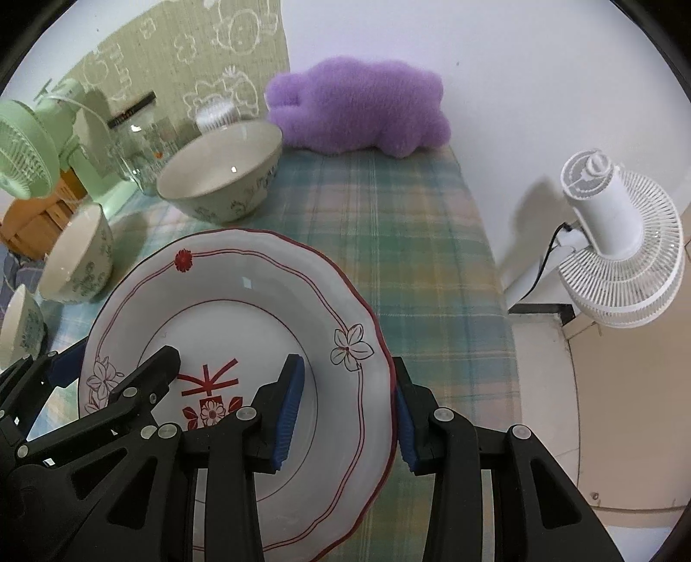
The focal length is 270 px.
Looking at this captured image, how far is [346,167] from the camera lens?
274 millimetres

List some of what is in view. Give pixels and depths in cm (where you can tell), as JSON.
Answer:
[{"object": "white fan", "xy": [622, 260]}, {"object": "large floral bowl", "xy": [220, 173], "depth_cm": 23.7}, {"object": "white plate", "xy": [242, 303], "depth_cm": 14.4}]

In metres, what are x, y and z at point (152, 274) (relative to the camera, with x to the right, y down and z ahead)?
(-0.114, -0.013, 0.129)

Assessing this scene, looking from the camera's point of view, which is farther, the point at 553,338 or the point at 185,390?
the point at 553,338

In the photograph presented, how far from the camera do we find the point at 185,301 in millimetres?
141

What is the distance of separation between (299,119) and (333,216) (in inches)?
5.33

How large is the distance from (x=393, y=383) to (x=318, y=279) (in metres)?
0.057

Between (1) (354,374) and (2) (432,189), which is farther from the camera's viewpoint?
(2) (432,189)

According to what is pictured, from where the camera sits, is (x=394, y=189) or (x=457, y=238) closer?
(x=457, y=238)

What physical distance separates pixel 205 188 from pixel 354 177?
0.520 ft

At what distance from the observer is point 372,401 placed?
99 millimetres

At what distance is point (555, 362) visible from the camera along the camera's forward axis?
0.821 metres

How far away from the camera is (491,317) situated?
0.186m

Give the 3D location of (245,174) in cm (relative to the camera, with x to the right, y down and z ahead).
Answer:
(-7.2, -9.0, 17.4)

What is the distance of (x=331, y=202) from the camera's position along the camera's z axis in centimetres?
24.8

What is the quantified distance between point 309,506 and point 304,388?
0.199 ft

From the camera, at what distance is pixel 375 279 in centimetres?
20.6

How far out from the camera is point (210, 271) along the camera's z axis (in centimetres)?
13.8
